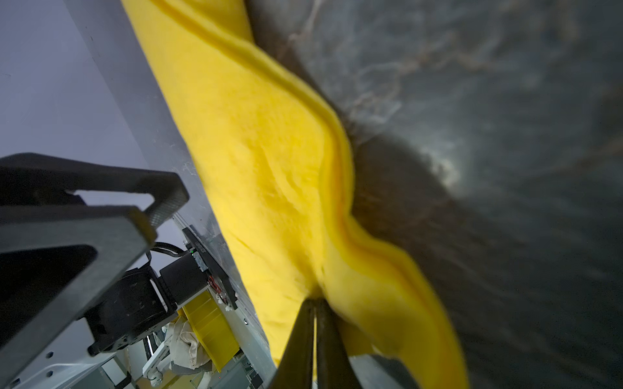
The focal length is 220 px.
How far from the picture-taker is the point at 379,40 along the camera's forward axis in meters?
0.04

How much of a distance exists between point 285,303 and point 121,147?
0.59m

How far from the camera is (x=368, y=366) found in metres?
0.09

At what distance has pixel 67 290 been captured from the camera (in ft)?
0.24

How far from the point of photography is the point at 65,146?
43.6 centimetres

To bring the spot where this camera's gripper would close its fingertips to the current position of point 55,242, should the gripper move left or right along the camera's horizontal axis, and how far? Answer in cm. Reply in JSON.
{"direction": "left", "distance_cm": 8.1}

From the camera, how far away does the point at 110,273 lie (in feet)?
0.26

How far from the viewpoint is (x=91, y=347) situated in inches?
10.26

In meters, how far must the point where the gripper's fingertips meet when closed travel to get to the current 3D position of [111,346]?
0.33

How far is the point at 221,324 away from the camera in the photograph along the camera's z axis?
68.1cm

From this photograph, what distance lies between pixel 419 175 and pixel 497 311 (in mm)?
28

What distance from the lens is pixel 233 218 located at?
92 millimetres

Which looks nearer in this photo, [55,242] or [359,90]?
[359,90]

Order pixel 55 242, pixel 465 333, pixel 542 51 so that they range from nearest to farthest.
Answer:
pixel 542 51, pixel 465 333, pixel 55 242

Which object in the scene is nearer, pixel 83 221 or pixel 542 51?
pixel 542 51

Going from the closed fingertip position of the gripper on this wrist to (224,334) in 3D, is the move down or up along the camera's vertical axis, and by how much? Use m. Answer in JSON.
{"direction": "down", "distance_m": 0.388}

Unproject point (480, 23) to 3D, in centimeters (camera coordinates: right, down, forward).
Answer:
(2.0, -1.9, 2.7)

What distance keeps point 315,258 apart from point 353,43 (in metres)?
0.06

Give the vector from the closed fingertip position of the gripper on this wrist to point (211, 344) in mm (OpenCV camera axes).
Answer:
(-315, 401, 570)

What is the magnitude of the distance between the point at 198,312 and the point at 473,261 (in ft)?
2.75

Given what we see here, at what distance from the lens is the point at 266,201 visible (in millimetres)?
71

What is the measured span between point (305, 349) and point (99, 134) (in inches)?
24.48

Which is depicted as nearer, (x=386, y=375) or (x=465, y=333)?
(x=465, y=333)

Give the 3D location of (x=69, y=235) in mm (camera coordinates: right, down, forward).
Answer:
(-78, 15, 69)

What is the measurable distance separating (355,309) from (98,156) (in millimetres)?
635

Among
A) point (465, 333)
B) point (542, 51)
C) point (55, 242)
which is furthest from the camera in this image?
point (55, 242)

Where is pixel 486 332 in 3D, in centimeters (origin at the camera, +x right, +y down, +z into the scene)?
(3.4, 2.7, 4.4)
